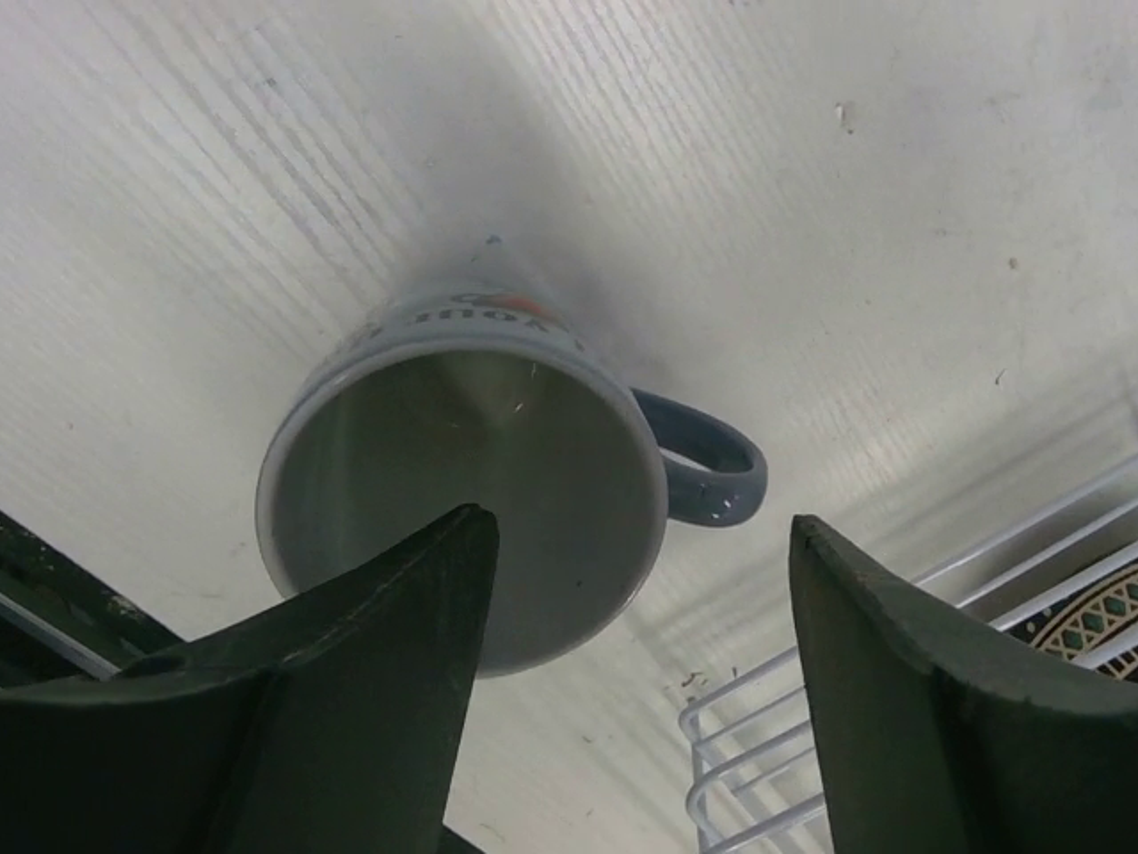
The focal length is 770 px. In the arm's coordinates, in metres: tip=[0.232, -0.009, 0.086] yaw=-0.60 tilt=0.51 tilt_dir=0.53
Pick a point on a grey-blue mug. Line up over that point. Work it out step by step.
Grey-blue mug: pixel (461, 408)
Where the gripper would land: (637, 524)
Offset right in the image ≈ -0.034 m
Offset up in the image ≈ -0.003 m
Image right, in the arm's axes = (cos(yaw), sin(yaw)) = (cos(-0.60), sin(-0.60)) = (0.825, -0.565)
Image up, in the arm's axes = (-sin(yaw), cos(yaw)) = (0.565, 0.825)
Move = offset right × image right + offset up × image up = -0.034 × (0.825, -0.565) + (-0.003) × (0.565, 0.825) = (-0.030, 0.017) m
New position = tip + move = (0.232, -0.009) + (-0.030, 0.017) = (0.202, 0.008) m
Distance to move = √((-0.030)² + 0.017²) = 0.034 m
Lined up already (within 0.02 m)? 0.034 ≥ 0.02, so no
